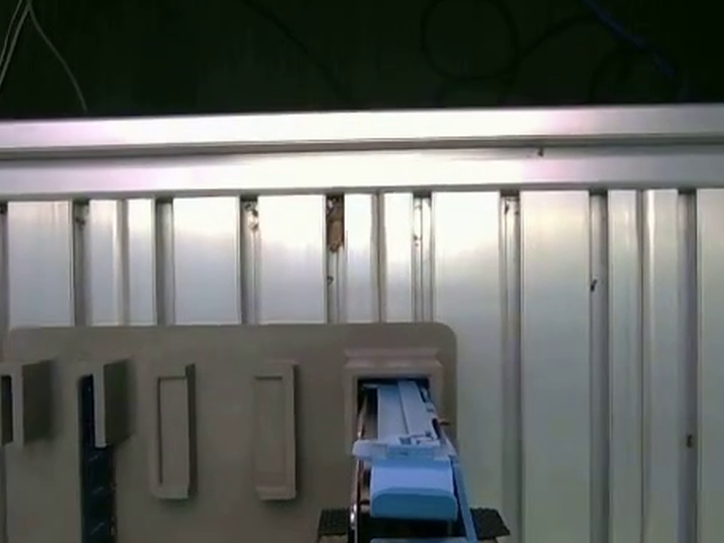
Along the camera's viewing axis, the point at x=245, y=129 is 293 millimeters out.
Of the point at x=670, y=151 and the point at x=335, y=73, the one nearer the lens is the point at x=670, y=151.
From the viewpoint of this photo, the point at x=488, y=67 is 1117 millimeters away.
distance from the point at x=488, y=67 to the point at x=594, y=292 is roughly 915 millimeters
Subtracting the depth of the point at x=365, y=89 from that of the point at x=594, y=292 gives -842 millimeters.
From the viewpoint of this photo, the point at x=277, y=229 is 292 millimeters away.
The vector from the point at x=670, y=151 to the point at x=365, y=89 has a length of 897 millimeters.
